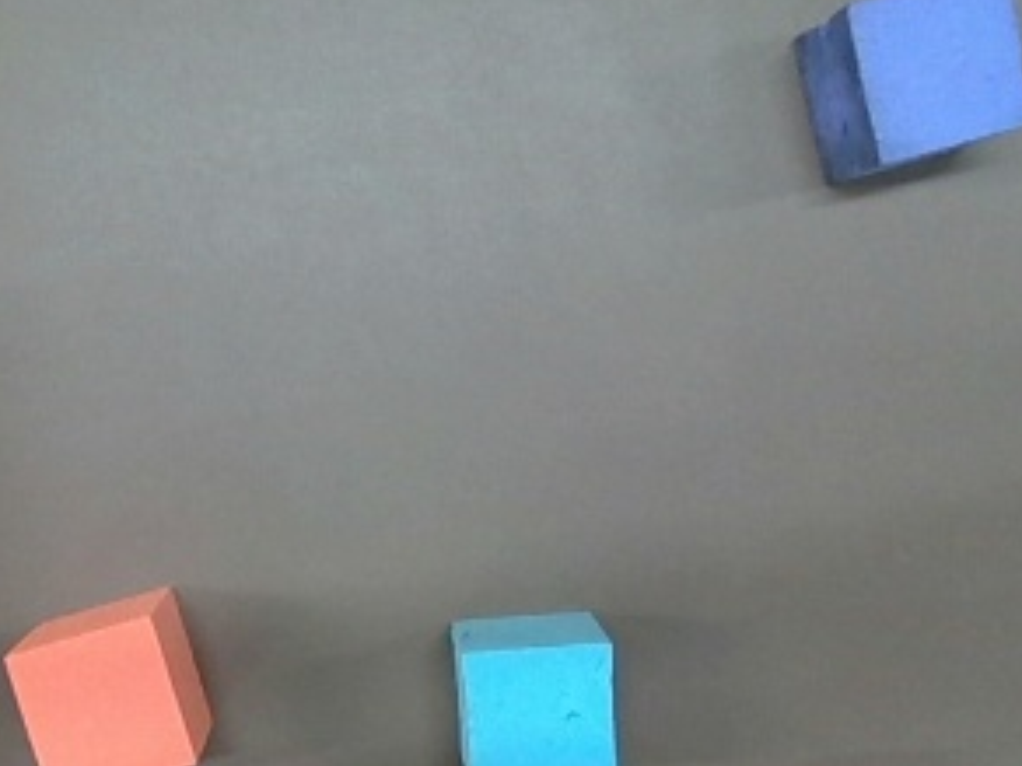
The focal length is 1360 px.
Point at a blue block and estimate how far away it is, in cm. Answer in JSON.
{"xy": [915, 75], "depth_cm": 48.4}
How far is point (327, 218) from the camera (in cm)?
54.9
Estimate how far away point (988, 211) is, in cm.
55.0
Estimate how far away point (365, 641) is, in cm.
57.9
